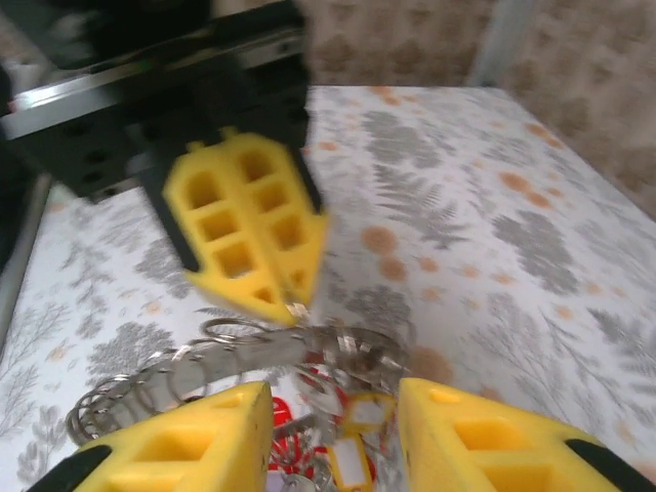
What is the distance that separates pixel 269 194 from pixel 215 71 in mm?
43

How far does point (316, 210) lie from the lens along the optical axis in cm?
13.4

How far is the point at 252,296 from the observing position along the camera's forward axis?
4.98 inches

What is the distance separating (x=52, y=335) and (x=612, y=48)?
0.773 metres

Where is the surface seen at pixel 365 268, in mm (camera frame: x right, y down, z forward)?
(33, 22, 391)

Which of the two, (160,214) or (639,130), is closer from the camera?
(160,214)

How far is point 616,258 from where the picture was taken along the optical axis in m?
0.451

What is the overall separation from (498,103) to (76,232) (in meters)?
0.679

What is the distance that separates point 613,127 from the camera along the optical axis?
1.937 ft

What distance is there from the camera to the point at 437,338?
34.5cm

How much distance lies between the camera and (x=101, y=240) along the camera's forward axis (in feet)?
1.218

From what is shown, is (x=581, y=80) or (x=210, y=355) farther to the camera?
(x=581, y=80)

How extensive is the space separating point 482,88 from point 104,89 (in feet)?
2.488

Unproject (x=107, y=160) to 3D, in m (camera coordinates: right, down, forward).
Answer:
(-0.076, -0.029, 0.134)

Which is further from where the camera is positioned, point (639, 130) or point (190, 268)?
point (639, 130)

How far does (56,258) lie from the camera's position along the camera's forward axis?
0.350m

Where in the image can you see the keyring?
[231,333]

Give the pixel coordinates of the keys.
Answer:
(328, 431)

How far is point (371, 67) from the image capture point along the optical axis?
0.751 metres
